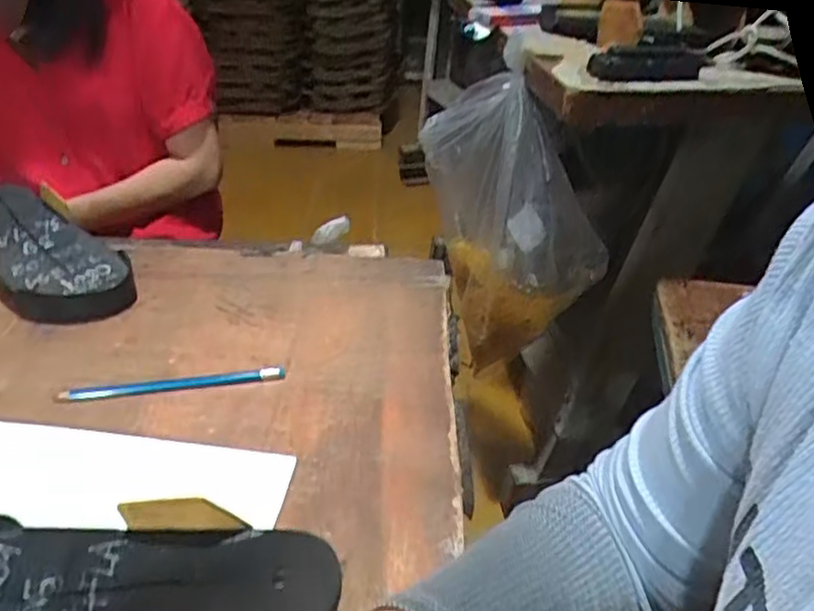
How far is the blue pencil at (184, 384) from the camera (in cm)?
54.4
